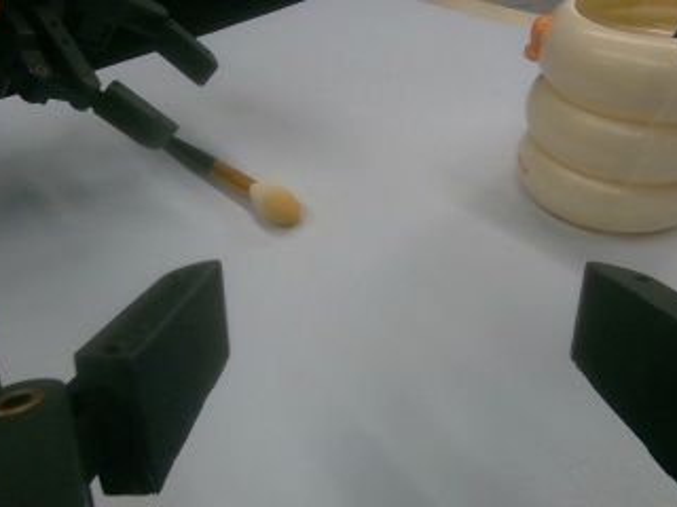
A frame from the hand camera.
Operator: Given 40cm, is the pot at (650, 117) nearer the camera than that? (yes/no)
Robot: Yes.
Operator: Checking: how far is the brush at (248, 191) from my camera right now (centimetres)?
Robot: 28.5cm.
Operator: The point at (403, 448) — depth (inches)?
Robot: 6.9in.
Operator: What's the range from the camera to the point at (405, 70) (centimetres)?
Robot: 40.7cm.
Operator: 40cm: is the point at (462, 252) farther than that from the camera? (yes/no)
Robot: No.
